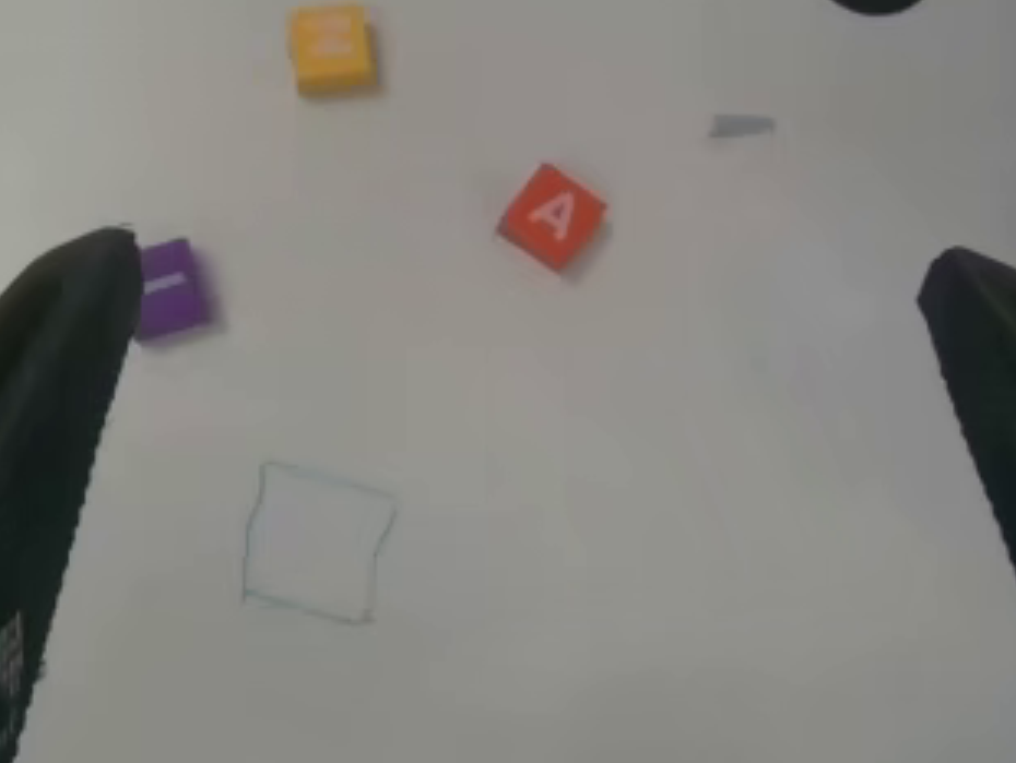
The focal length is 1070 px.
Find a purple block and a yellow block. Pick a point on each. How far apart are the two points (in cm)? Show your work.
Purple block: at (175, 293), depth ≈ 38.4 cm
Yellow block: at (329, 31), depth ≈ 41.1 cm
Offset across the image ≈ 11.5 cm
Depth offset = 41.1 − 38.4 = 2.7 cm
Total distance = √(offset across the image² + depth offset²) = √(11.5² + 2.7²) = 11.8 cm
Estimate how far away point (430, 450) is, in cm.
39.4
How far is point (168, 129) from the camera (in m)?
0.415
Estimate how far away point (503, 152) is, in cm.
42.3
